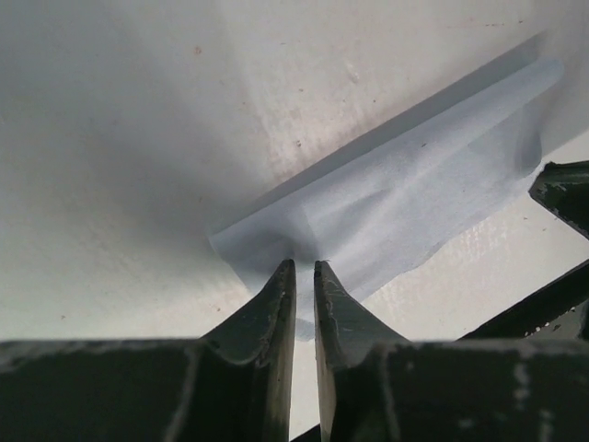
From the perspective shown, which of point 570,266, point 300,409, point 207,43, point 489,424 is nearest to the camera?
point 489,424

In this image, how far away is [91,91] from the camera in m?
0.10

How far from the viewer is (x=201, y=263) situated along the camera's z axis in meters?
0.14

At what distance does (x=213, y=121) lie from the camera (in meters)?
0.11

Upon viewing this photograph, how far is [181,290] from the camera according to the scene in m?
0.14

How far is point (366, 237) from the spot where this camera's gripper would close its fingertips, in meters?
0.03

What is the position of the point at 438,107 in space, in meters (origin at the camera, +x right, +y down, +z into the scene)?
(0.052, -0.041, 0.139)

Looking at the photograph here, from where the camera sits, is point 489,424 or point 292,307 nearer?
point 489,424

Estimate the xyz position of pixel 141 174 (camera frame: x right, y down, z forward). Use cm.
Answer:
(-4.4, -1.3, 11.5)

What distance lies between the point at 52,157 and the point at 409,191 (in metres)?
0.12

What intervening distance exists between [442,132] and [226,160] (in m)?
0.08

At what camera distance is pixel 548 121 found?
16.3 cm

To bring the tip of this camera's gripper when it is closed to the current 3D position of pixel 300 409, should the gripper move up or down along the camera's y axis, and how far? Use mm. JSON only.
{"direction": "down", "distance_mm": 82}

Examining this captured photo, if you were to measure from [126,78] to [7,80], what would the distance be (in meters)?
0.03

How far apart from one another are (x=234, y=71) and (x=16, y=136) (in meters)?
0.06

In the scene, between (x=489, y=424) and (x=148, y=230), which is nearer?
(x=489, y=424)

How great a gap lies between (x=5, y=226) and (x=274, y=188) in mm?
77

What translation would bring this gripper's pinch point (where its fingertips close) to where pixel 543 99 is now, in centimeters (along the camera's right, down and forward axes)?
(9.7, -6.7, 0.6)

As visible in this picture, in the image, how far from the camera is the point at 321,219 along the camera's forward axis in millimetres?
142

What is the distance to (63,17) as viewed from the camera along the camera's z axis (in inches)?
3.57

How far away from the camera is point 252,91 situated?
11.4 centimetres

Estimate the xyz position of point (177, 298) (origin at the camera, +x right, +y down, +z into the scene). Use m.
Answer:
(-0.042, 0.028, 0.143)

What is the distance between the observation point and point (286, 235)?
141 mm

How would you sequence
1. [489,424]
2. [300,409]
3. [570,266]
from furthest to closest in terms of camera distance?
[570,266] → [300,409] → [489,424]

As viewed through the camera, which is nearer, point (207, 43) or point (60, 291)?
point (207, 43)

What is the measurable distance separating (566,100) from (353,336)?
0.15 metres

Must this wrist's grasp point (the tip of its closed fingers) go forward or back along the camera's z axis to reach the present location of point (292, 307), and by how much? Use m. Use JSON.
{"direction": "back", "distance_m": 0.036}
